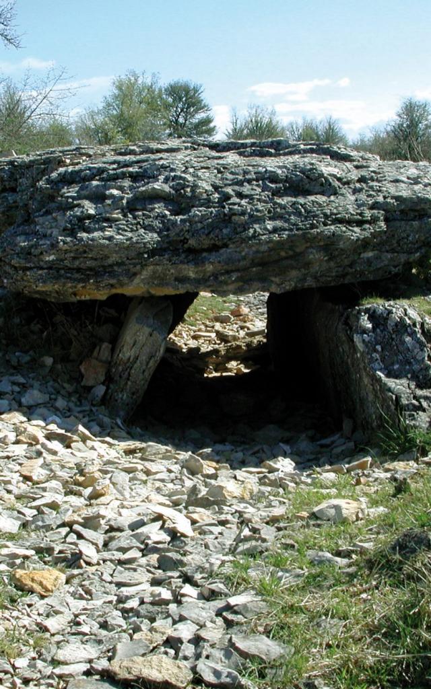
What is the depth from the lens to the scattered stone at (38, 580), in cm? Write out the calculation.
Opposite edges: (12, 581), (65, 581)
Physical span parallel to the image plane ≈ 25.4 cm
Span in the image = 65 - 12 = 53 px
Focal length ≈ 800 px
Distance from the camera = focal length * physical span / span in the image = 800 * 25.4 / 53 = 383.4 cm
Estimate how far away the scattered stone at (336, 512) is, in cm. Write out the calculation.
Opposite edges: (311, 512), (366, 510)
Physical span parallel to the image plane ≈ 30.7 cm
Span in the image = sqrt((366 - 311)^2 + (512 - 510)^2) = 55 px
Distance from the camera = focal length * physical span / span in the image = 800 * 30.7 / 55 = 446.5 cm
